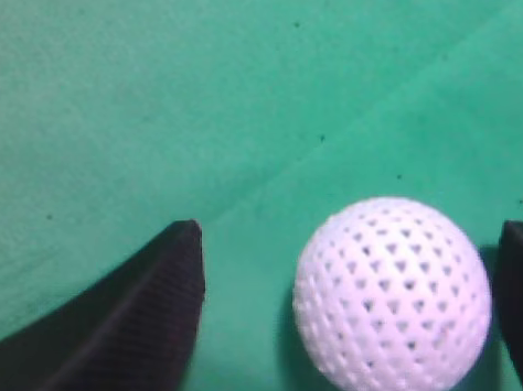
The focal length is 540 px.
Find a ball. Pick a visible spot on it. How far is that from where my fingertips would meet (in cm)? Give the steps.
Where the fingertips would meet: at (353, 263), depth: about 12.0 cm
Ball: at (392, 295), depth: about 9.6 cm
Ahead = object depth - fingertip depth = 9.6 - 12.0 = -2.4 cm
Right of the fingertips: about 0.6 cm
Down from the fingertips: about -0.1 cm
Total distance = sqrt(ahead^2 + right^2 + down^2) = sqrt((-2.4)^2 + 0.6^2 + (-0.1)^2) = 2.5 cm
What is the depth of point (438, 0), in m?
0.132
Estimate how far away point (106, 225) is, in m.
0.134
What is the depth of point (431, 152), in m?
0.133
